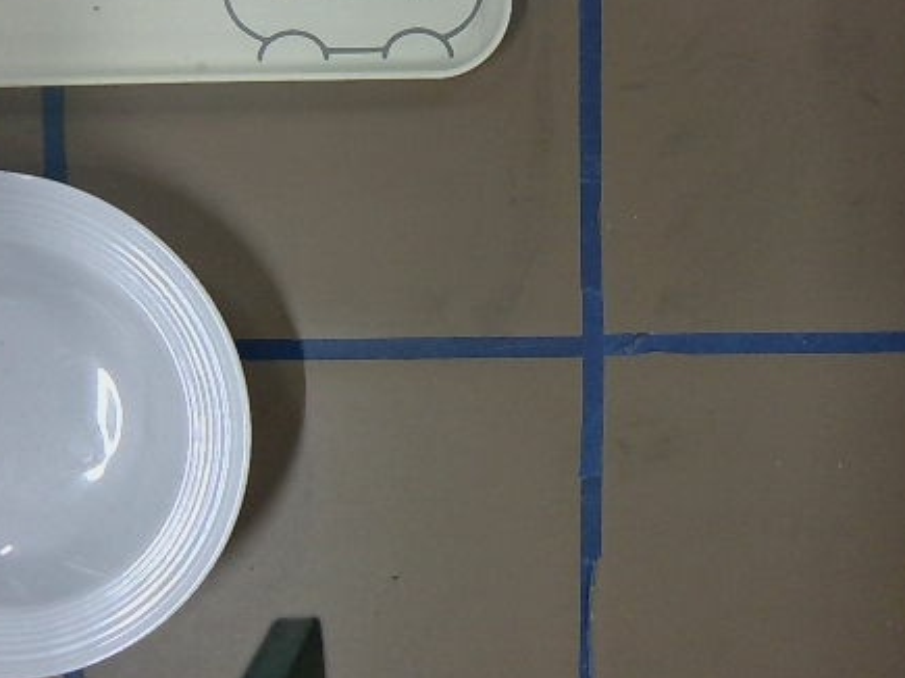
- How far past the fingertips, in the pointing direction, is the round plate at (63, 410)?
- Around 28.6 cm.
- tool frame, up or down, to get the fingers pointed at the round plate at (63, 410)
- Down.
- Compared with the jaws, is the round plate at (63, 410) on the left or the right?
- Left.
